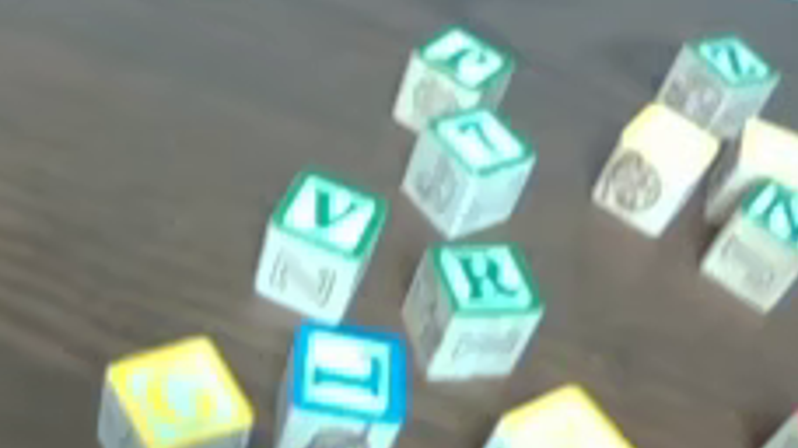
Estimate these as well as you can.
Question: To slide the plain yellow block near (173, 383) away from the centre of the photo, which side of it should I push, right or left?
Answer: right

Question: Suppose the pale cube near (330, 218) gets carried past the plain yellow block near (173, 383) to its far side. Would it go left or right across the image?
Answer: left

